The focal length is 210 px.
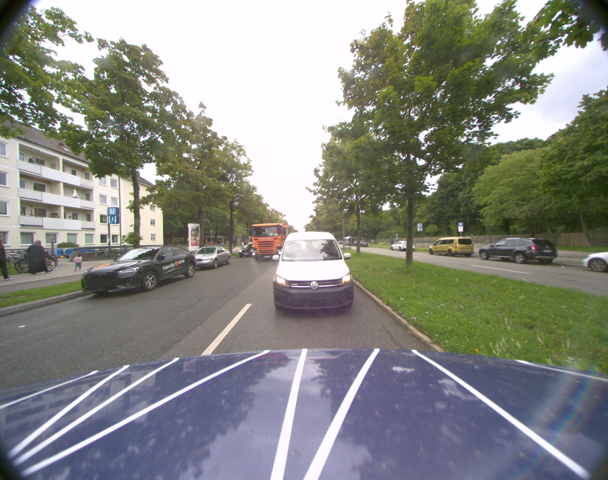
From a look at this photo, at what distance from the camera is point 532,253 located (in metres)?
13.1

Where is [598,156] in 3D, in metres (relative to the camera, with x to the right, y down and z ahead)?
(17.96, -5.23, 13.05)

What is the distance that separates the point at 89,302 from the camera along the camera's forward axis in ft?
22.1

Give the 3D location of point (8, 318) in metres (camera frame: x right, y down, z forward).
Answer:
(-7.41, 1.89, 5.32)

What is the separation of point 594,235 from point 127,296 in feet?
146

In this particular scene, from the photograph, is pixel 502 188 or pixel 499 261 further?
pixel 502 188

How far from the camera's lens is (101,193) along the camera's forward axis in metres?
31.3

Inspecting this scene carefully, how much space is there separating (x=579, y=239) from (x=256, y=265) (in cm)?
3947

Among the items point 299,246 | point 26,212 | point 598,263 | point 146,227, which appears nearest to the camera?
point 299,246

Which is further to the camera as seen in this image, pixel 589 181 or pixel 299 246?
pixel 589 181

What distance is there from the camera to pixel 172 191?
54.6 ft

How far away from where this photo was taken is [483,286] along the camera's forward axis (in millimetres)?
6410

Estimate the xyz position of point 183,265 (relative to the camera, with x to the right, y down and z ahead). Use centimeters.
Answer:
(-537, 102, 942)

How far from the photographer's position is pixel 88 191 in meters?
30.1

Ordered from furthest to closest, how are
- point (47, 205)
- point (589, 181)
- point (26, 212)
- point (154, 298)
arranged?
point (47, 205)
point (26, 212)
point (589, 181)
point (154, 298)

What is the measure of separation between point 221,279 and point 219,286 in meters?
1.75

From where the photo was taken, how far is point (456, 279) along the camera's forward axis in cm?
744

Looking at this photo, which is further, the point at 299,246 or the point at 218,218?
the point at 218,218

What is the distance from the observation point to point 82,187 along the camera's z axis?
28.5 metres

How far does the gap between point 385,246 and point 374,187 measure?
114ft

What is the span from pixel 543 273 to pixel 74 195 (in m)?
45.3

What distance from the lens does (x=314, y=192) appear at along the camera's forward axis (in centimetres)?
1675

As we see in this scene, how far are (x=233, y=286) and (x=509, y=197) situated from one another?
3536 cm
